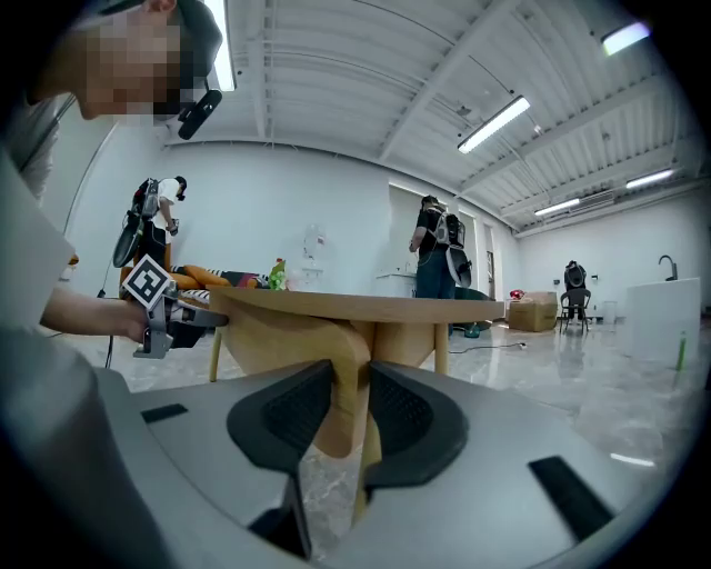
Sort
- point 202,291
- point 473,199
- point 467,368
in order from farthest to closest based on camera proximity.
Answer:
1. point 473,199
2. point 202,291
3. point 467,368

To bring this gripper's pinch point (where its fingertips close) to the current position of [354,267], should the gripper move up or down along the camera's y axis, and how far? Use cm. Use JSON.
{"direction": "up", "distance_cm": 24.6}

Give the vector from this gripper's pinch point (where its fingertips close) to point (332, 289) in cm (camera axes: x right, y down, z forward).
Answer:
(-26.5, 6.2, 212.5)

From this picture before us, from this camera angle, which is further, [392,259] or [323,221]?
[392,259]

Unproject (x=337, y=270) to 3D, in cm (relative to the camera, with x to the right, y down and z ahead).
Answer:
(-21.6, -14.1, 227.3)

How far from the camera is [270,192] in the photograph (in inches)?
81.58

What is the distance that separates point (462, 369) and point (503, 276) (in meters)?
4.26

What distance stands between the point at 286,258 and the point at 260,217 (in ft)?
2.23

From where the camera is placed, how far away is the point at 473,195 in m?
3.18

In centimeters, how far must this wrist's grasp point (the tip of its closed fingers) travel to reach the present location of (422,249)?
193.6

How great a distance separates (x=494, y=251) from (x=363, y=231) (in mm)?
3937

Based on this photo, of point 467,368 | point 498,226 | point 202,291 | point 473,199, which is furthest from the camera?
point 498,226

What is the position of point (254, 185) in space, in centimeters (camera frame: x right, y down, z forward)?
(-140.1, -137.3, 200.7)

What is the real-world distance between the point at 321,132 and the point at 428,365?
10.654 feet

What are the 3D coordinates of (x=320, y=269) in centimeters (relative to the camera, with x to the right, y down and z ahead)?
(-36.7, -12.9, 187.0)

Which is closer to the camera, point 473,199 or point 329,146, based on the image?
point 329,146

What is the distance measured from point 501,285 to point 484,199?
2.22 m

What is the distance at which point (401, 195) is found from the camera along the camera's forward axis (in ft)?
9.46

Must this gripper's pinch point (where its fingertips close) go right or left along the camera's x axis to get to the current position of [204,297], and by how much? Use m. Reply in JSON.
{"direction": "left", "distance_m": 1.293}

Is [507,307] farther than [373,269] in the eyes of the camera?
Yes

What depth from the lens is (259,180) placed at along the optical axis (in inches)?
79.89

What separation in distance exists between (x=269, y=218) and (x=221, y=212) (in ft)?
2.28

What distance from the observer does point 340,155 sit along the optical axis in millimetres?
2452

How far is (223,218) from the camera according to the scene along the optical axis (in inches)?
72.86

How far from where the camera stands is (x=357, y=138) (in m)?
2.21

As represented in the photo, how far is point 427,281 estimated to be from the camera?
1690 mm

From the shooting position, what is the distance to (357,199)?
2.47m
